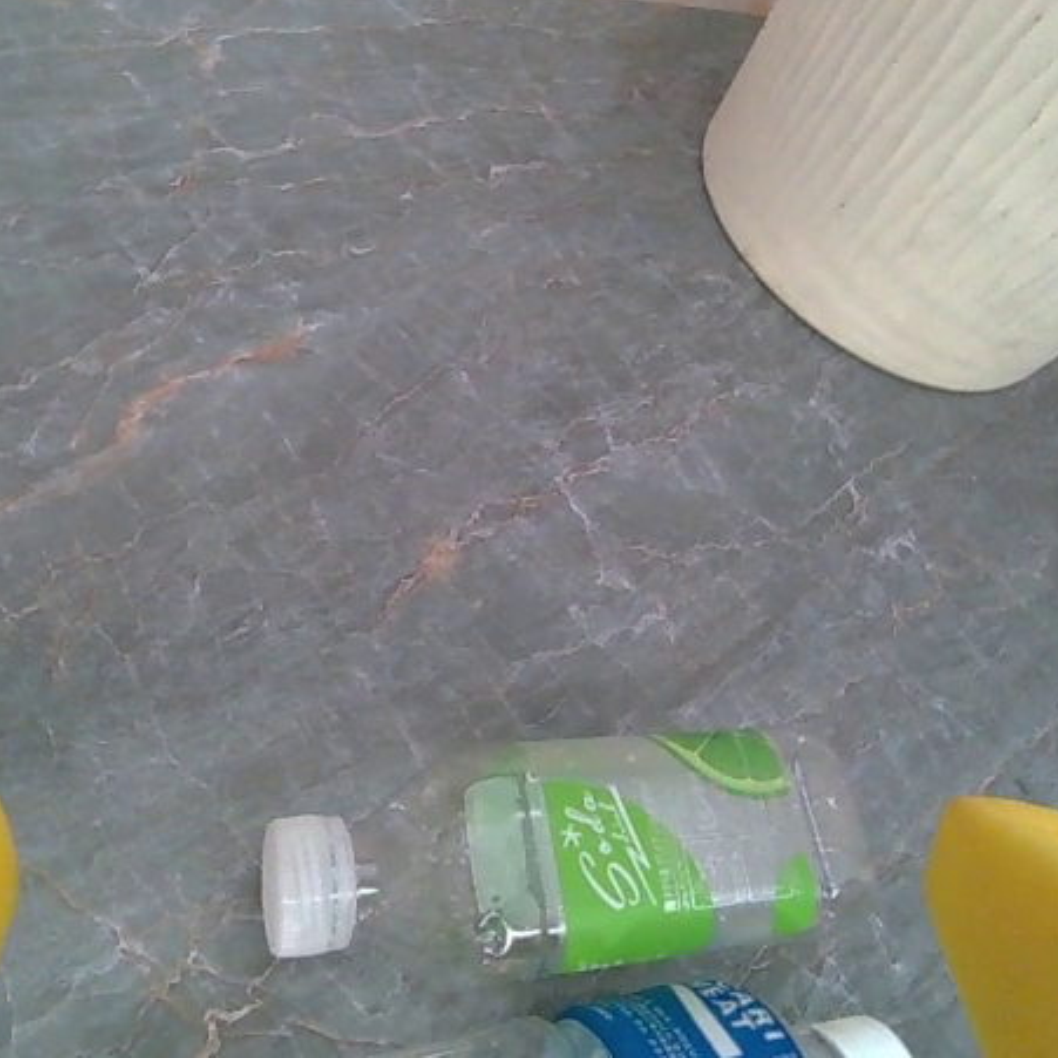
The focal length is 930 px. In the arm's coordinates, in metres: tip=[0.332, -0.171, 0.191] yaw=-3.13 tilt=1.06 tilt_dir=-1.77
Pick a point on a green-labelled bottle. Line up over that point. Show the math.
Green-labelled bottle: pixel (658, 848)
Going straight down, the gripper lands at: (242, 984)
Gap right in the image ≈ 0.091 m
Gap up in the image ≈ 0.029 m
Image right, in the arm's axes = (cos(yaw), sin(yaw)) = (cos(-3.13), sin(-3.13)) = (-1.000, -0.012)
Image up, in the arm's axes = (-sin(yaw), cos(yaw)) = (0.012, -1.000)
Move = gap right * image right + gap up * image up = 0.091 * (-1.000, -0.012) + 0.029 * (0.012, -1.000) = (-0.091, -0.030) m
Goal = tip + move = (0.332, -0.171) + (-0.091, -0.030) = (0.241, -0.201) m
Distance to move = sqrt((-0.091)^2 + (-0.030)^2) = 0.096 m
Lined up before moving (within 0.02 m)? 0.096 >= 0.02, so no
